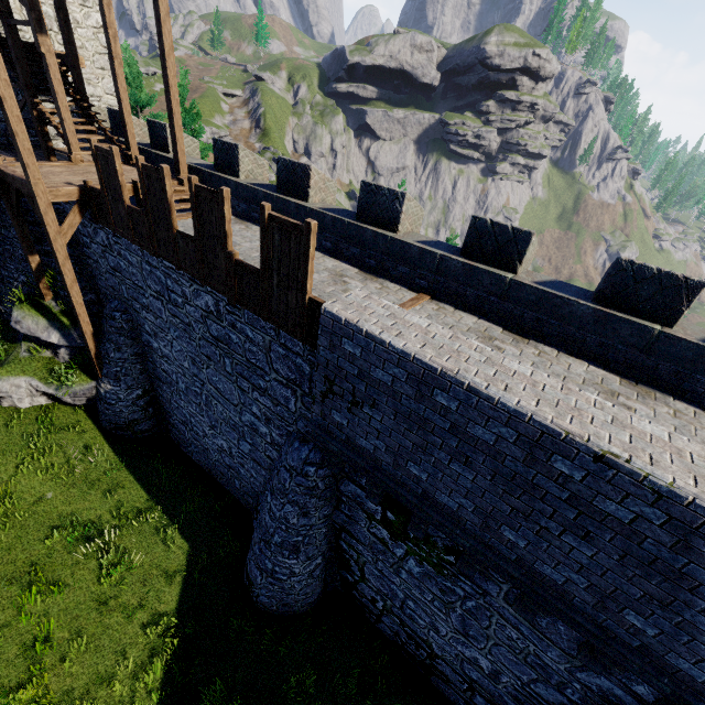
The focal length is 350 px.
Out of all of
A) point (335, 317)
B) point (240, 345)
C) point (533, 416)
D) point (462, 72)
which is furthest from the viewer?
point (462, 72)

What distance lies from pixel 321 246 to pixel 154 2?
24.2 ft

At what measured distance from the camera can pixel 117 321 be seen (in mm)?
11352

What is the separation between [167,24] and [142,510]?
45.1ft

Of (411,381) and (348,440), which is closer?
(411,381)

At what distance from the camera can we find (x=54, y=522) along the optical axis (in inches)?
388

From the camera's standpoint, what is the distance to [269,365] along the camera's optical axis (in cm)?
769

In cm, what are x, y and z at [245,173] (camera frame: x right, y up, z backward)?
(-347, 578, -1138)

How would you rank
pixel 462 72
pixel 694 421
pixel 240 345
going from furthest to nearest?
pixel 462 72 > pixel 240 345 > pixel 694 421

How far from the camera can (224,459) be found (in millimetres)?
11523

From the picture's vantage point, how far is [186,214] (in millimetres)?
10875

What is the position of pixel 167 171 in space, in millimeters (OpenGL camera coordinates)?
(-3711, 3645, -7090)

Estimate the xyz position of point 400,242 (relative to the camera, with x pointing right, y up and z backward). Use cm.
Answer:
(116, 265, -851)

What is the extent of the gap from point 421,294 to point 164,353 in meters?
8.03

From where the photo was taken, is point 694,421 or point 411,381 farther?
point 694,421

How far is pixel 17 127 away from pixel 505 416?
11.7 m

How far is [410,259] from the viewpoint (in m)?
8.52

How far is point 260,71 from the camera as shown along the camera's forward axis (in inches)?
3071

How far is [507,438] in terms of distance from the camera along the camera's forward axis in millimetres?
4258

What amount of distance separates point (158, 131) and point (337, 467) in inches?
539

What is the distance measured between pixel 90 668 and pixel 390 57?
94384 millimetres

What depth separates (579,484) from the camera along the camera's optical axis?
3.92 m

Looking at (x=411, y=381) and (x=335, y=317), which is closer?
(x=411, y=381)
